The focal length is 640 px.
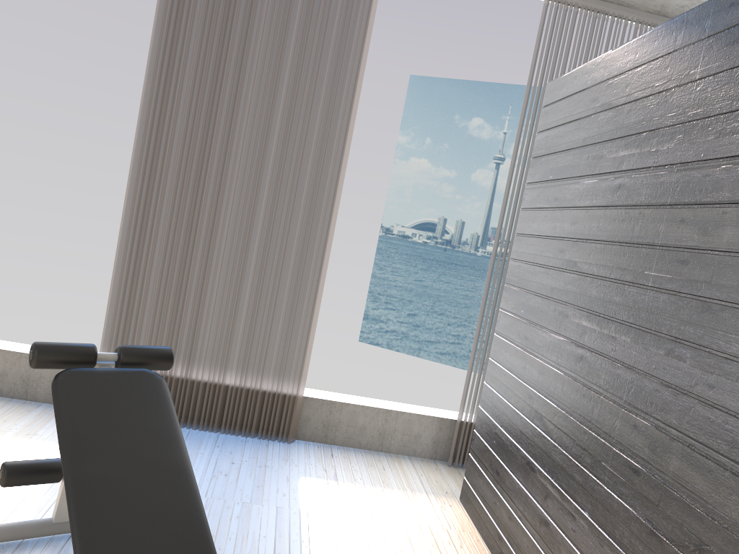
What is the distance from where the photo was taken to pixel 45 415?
11.0ft

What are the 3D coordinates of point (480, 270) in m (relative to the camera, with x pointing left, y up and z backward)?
(-5.70, 0.35, -32.72)

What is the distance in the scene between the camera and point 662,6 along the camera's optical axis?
137 inches

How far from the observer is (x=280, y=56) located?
3417 millimetres

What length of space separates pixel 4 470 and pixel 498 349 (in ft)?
6.94

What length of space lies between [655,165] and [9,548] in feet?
8.10

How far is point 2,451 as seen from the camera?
9.30 ft

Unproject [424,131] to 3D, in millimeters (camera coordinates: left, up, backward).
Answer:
(-2926, 7707, -33919)

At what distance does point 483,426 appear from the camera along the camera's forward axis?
123 inches

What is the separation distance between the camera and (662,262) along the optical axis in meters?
1.91

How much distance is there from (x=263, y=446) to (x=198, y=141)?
1688 mm

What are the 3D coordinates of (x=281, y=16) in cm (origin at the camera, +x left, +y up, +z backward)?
(47, 139, -341)

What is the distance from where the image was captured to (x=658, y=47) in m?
2.15

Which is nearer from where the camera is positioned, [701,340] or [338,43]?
[701,340]

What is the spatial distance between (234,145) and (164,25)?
700mm

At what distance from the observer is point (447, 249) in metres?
33.4

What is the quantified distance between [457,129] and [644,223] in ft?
106

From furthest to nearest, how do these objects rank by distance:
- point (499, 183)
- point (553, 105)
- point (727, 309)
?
point (499, 183), point (553, 105), point (727, 309)

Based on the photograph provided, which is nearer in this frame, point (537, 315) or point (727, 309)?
point (727, 309)

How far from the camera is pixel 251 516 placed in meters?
2.69

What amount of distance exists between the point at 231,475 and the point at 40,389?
1277 millimetres

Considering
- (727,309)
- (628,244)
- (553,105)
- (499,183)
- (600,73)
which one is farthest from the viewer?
(499,183)

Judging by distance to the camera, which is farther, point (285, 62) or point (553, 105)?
point (285, 62)
